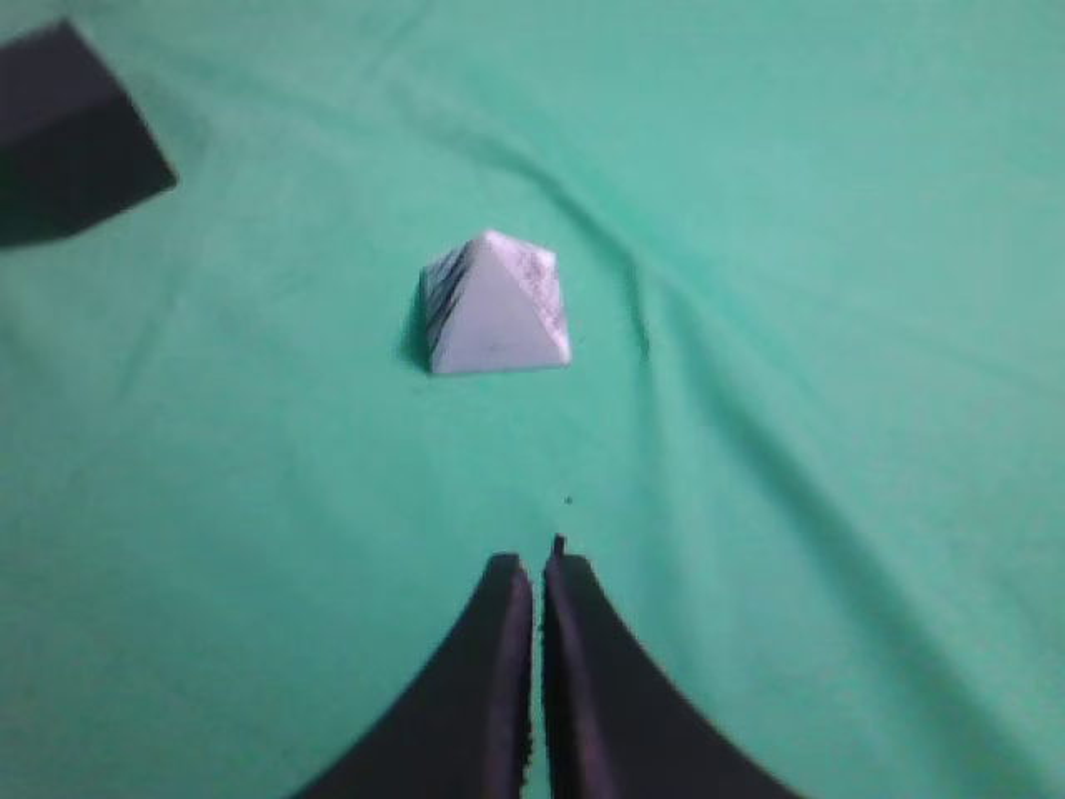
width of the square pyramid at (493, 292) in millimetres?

60 millimeters

